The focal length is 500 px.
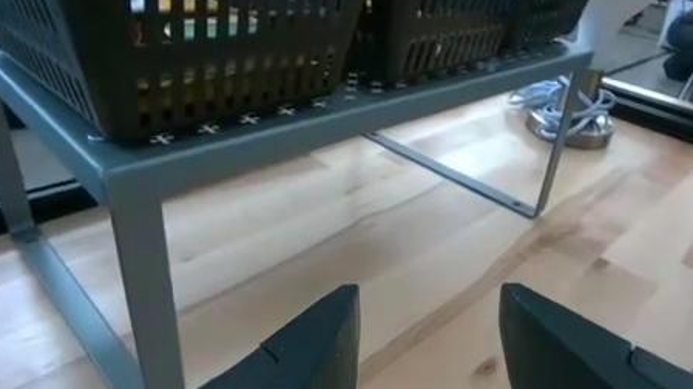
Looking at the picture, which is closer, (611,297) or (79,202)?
(611,297)

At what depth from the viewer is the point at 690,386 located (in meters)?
0.06

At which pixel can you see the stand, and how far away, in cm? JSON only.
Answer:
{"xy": [138, 266], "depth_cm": 16.2}

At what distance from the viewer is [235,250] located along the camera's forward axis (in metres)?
0.34

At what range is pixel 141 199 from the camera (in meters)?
0.15

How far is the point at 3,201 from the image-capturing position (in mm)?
334

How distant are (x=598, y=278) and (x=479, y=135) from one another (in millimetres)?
246

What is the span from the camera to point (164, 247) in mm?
165

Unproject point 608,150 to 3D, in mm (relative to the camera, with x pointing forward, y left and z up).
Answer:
(536, -293, 49)

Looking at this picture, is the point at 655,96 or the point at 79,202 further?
the point at 655,96

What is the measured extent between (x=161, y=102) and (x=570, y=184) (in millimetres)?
405

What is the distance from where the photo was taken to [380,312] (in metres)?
0.29

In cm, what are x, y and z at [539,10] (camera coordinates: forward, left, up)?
(28.2, -11.1, 10.6)

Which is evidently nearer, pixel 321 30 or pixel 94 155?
pixel 94 155

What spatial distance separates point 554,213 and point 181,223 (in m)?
0.30

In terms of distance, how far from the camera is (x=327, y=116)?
19.3 cm

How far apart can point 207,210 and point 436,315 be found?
0.19 metres

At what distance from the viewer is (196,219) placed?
0.37 m
